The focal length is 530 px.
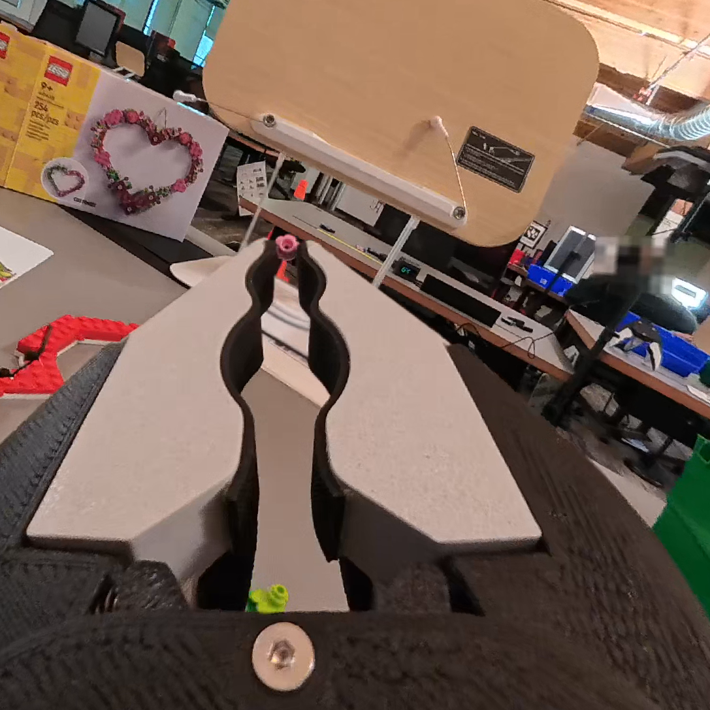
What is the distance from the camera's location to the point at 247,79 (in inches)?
17.28

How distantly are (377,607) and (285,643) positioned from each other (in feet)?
0.04

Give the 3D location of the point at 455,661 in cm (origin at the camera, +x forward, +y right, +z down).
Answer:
(5.6, 0.9, 2.8)

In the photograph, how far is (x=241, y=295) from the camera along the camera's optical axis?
107 millimetres

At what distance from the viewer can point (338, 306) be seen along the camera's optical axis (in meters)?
0.11

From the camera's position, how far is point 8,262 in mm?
342

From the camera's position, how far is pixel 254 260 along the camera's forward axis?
0.387ft

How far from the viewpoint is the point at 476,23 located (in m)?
0.48

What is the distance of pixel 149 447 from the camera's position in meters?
0.07

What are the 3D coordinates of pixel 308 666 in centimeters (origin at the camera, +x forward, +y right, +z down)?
(5.5, -0.5, 2.9)

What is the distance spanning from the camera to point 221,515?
72 mm

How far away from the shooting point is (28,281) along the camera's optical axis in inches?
13.23

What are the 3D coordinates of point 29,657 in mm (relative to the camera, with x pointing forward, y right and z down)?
(50, -32, 28)
